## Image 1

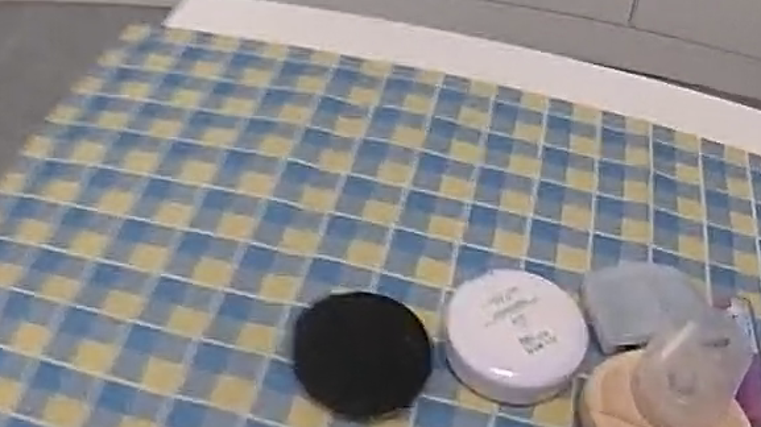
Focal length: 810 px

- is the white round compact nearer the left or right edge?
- right
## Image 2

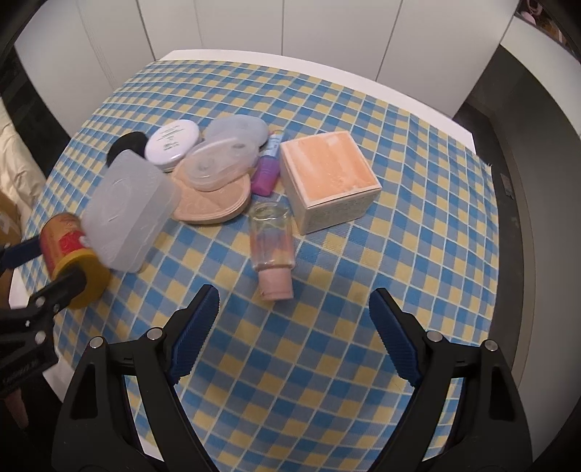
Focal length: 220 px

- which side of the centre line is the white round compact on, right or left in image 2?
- left
